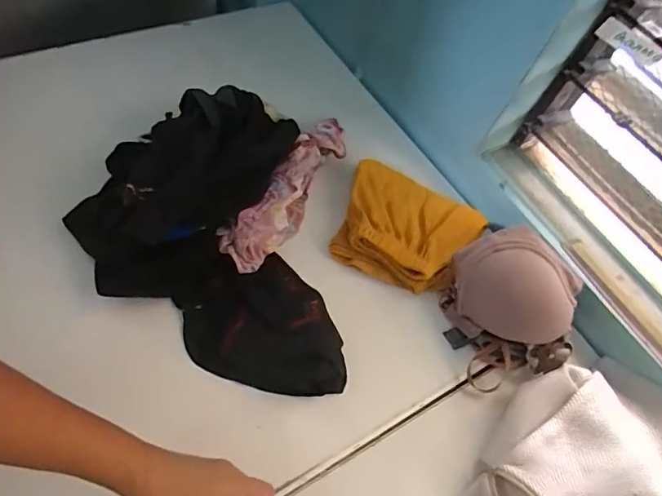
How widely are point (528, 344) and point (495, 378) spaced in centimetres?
6.0

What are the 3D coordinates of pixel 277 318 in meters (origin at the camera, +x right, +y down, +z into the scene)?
(-0.067, 0.087, 0.591)

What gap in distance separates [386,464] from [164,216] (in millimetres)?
383

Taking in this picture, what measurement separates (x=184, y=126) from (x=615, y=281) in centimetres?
59.4

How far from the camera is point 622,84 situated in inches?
26.28

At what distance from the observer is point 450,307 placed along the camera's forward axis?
656 mm

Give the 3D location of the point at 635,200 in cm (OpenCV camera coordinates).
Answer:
(42.5, -6.7, 70.2)

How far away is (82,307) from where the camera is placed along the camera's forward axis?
0.625m

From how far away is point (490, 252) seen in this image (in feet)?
2.044

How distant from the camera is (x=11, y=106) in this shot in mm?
743

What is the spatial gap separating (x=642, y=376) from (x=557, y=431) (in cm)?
15.3

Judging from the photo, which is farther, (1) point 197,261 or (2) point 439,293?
(2) point 439,293

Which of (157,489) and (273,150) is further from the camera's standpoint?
(273,150)

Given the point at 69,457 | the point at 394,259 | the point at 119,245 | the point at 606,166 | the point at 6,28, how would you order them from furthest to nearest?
the point at 6,28
the point at 606,166
the point at 394,259
the point at 119,245
the point at 69,457

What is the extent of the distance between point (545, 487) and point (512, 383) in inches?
5.20

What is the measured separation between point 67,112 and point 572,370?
0.844 m

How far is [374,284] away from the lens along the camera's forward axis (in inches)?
26.05

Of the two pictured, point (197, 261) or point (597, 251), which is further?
point (597, 251)

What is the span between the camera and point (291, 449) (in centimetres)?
53.4

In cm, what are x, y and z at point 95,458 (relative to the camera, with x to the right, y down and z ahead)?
(-16.7, 14.9, 33.3)

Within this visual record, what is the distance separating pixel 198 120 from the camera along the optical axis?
2.000ft

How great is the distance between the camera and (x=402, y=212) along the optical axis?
0.725 metres

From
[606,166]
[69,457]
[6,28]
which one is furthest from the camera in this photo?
[6,28]
